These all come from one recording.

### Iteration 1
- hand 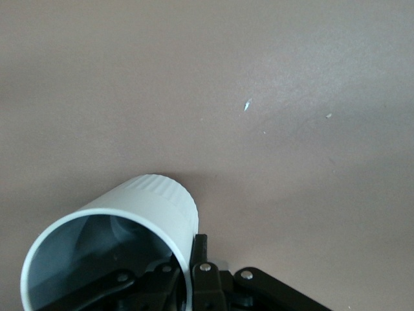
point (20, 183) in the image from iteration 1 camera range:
20.4 cm
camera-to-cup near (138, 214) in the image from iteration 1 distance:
12.0 cm

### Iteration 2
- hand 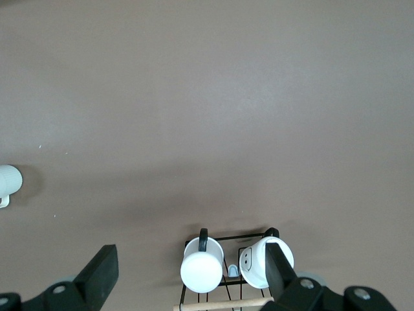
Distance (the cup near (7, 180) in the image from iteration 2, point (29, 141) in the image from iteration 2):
10.7 cm
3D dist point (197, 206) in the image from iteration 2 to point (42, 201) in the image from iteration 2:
40.9 cm
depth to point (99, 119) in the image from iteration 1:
20.1 cm
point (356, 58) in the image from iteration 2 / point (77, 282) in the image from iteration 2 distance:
69.2 cm
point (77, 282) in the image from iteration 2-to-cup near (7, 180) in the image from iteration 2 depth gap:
48.5 cm
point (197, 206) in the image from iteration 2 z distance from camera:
64.5 cm
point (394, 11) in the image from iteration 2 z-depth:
57.3 cm
